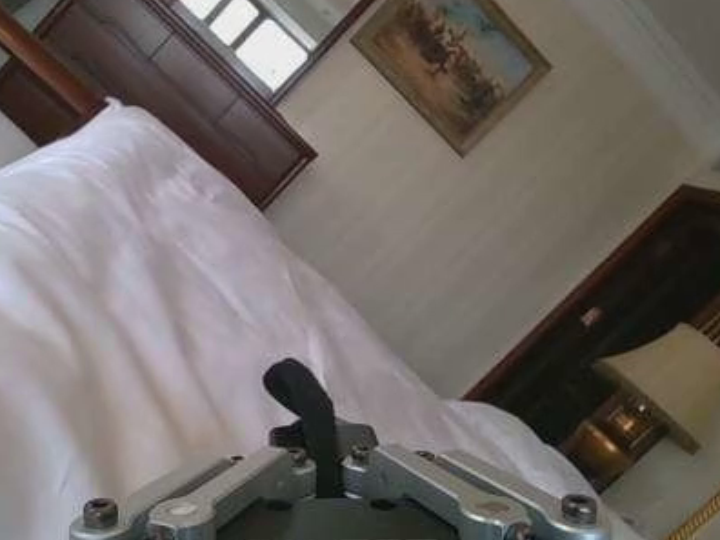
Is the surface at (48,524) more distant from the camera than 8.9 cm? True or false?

True.

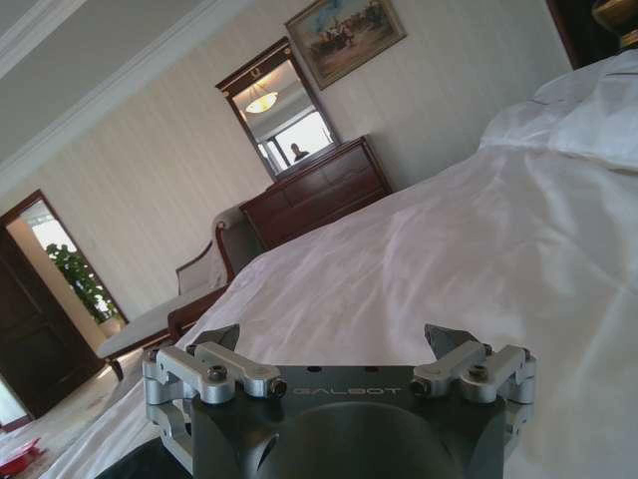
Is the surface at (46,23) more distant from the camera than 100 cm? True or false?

True.

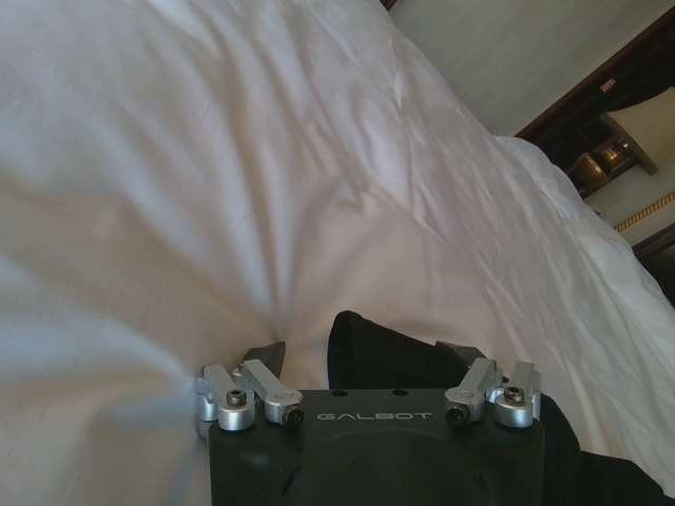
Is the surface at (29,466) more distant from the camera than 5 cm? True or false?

True.

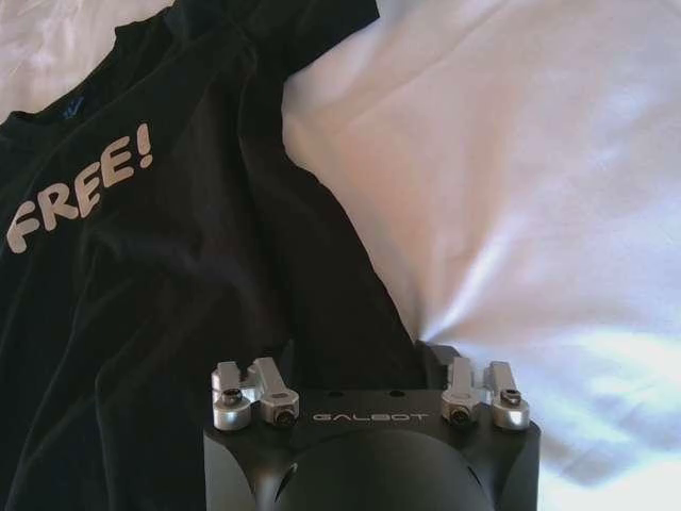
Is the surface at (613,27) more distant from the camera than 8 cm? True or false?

True.

